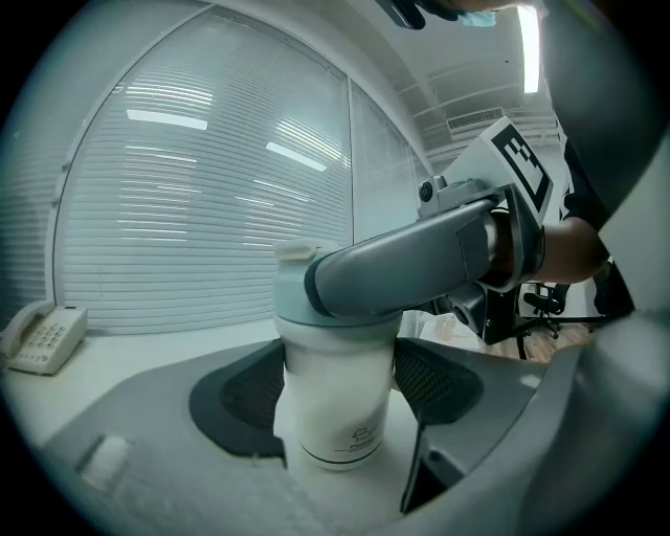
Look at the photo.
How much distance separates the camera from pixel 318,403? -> 7.3 cm
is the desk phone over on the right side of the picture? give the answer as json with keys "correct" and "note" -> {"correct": false, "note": "the desk phone is on the left side"}
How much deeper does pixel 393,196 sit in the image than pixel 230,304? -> 72.4 cm
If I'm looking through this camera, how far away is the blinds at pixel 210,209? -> 37.2 cm
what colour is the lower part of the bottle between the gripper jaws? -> white
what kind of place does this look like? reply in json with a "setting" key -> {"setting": "an indoor room, probably an office or lab"}
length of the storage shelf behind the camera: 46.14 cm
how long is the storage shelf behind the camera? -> 46.14 cm
